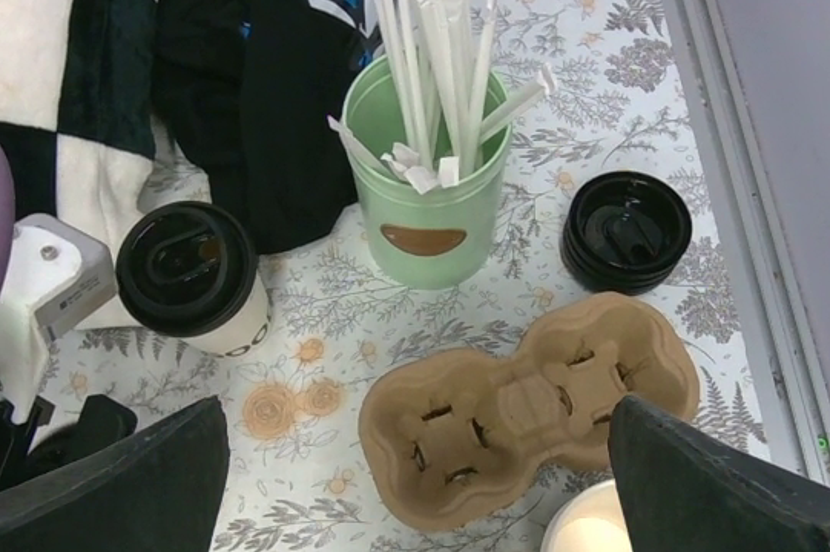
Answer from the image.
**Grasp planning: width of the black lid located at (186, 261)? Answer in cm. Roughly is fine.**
around 9 centimeters

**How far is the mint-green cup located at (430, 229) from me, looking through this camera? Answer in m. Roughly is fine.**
around 0.43 meters

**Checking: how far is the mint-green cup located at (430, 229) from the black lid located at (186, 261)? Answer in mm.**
around 156 millimeters

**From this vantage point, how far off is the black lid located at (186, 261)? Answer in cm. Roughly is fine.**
around 42 centimeters

